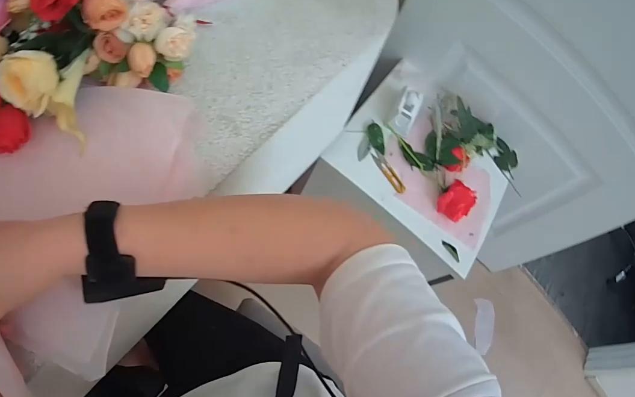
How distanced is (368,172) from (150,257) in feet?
1.906

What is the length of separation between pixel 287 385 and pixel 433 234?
45.6 cm

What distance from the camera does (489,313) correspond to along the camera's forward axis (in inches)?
51.54

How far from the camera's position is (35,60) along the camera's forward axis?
0.747 feet

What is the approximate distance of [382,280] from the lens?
0.238 metres

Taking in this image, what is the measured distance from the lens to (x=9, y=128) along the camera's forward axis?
0.892 feet

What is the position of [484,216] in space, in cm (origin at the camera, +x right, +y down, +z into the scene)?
(38.5, 3.5, 78.6)

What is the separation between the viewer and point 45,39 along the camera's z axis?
0.778 feet

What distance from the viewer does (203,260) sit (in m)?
0.237

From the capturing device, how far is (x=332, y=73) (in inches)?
16.56

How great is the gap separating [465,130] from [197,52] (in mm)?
666

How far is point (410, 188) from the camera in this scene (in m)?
0.763

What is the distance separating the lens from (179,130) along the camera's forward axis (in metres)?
0.320

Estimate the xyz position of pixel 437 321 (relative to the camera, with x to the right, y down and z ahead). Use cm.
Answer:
(7.7, 7.4, 21.4)

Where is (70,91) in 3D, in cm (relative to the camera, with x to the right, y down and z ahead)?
(-22.8, -10.6, 28.2)

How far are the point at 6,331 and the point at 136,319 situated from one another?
0.313 metres
